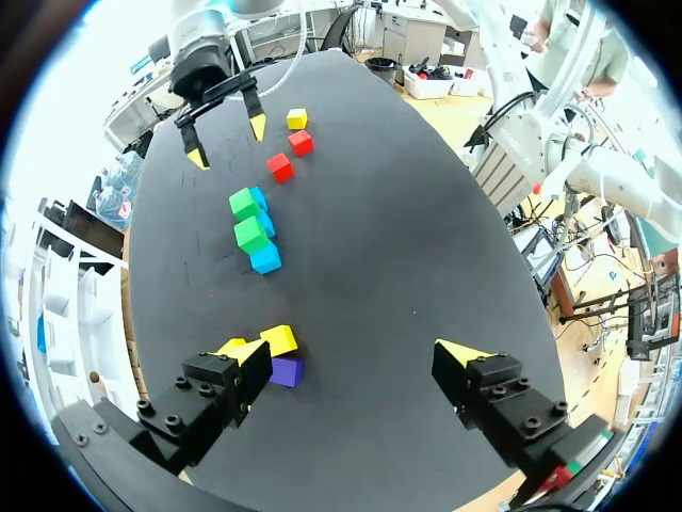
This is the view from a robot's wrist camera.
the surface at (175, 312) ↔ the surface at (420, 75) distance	214.0 centimeters
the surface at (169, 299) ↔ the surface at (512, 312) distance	52.9 centimeters
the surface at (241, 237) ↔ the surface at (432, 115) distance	182.7 centimeters
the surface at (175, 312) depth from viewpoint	27.0 centimeters
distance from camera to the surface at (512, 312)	25.6 centimeters
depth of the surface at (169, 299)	27.6 centimeters
